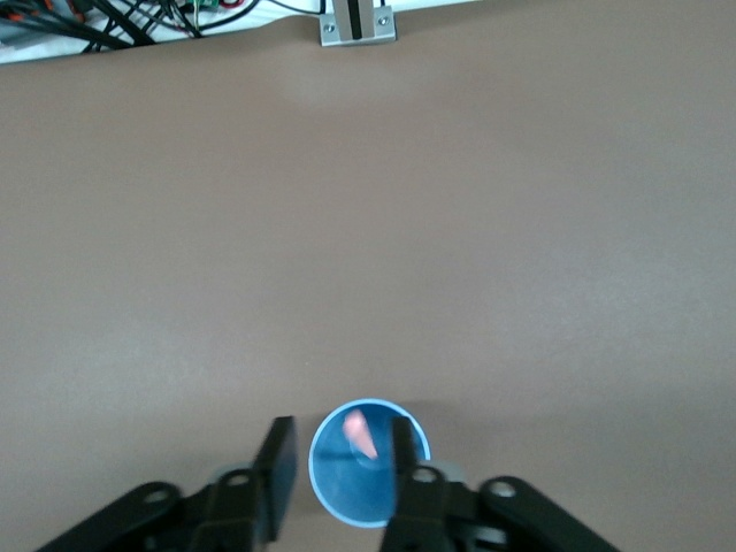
> how far ahead along the gripper direction is the chopstick at (359, 434)
In centimeters, please. Answer in a sentence.
I'd say 17.1cm.
> Give the lateral move that would center the gripper on the chopstick at (359, 434). In centimeters, please. Tell me briefly.
From here, 0.4cm right.
